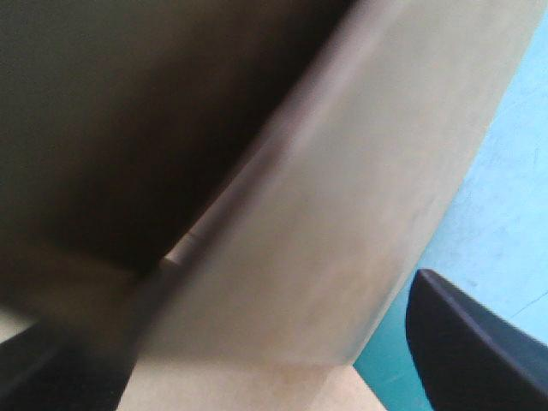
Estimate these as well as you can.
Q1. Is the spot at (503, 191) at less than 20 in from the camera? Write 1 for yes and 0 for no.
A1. 1

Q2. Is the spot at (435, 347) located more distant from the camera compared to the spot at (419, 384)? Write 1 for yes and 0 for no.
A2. 0

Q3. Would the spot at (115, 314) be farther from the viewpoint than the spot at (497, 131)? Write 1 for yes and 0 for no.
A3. 0

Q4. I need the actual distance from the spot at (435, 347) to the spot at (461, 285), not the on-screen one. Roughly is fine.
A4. 4 in or so.

